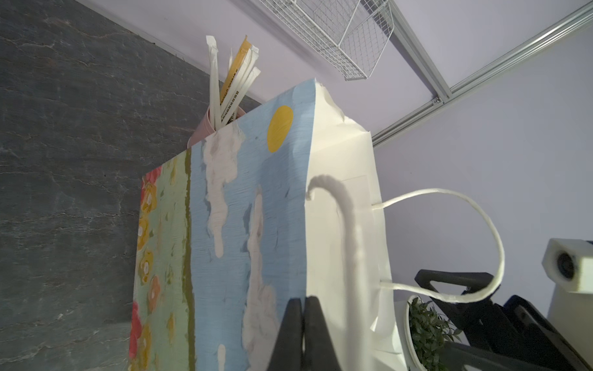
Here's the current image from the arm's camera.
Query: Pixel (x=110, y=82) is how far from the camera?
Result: 41.5 cm
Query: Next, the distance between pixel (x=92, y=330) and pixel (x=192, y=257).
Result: 25.7 cm
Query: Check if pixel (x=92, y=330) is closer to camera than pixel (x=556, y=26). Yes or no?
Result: Yes
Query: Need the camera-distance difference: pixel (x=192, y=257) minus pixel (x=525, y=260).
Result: -39.9 cm
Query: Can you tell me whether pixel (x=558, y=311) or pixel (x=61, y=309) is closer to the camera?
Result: Pixel (x=558, y=311)
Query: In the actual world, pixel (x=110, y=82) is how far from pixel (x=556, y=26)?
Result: 107.5 cm
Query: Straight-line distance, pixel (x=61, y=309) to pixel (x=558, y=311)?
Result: 54.0 cm
